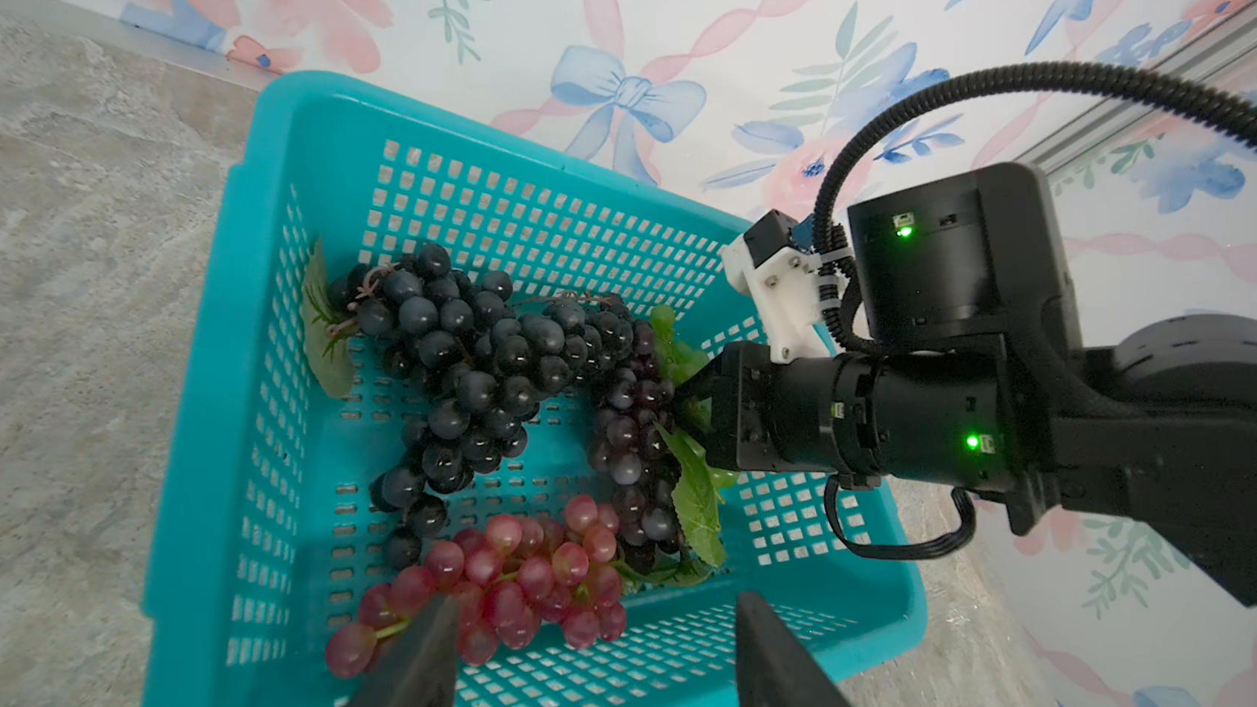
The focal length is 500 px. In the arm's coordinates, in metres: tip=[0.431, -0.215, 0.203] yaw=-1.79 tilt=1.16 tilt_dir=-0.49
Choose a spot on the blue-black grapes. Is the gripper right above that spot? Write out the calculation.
Blue-black grapes: at (468, 367)
Going straight down, the gripper lands at: (385, 664)
Offset right in the picture ≈ -0.003 m
Offset up in the picture ≈ 0.107 m
Picture right, in the arm's axes = (cos(yaw), sin(yaw)) = (cos(-1.79), sin(-1.79)) = (-0.217, -0.976)
Picture up, in the arm's axes = (-sin(yaw), cos(yaw)) = (0.976, -0.217)
Move = offset right × picture right + offset up × picture up = -0.003 × (-0.217, -0.976) + 0.107 × (0.976, -0.217) = (0.105, -0.020) m
New position = tip + move = (0.431, -0.215) + (0.105, -0.020) = (0.536, -0.235) m
Distance to move = √(0.105² + (-0.020)²) = 0.107 m
Lined up (within 0.02 m)? 0.107 ≥ 0.02, so no
